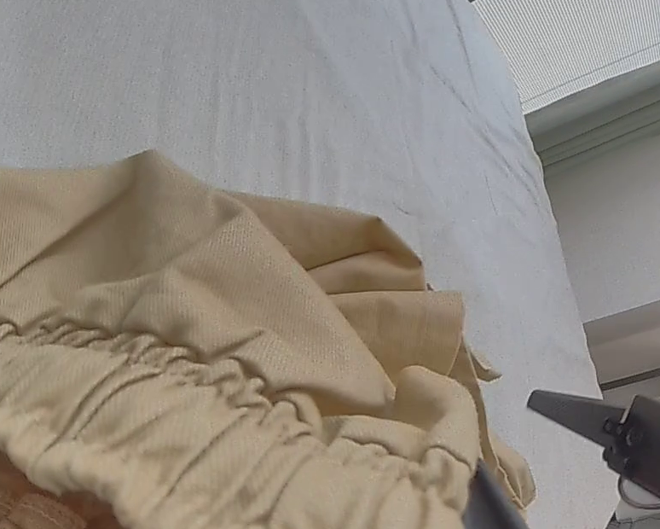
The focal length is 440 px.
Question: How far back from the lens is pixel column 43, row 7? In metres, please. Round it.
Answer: 0.18 m.

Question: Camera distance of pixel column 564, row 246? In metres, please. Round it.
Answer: 1.83 m.

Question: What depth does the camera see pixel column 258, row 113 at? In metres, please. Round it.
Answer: 0.30 m.

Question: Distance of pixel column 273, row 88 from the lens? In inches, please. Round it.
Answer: 12 in.

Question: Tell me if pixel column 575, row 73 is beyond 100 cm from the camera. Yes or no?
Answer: Yes.

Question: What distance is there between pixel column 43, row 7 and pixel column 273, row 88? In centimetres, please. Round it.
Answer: 17 cm.

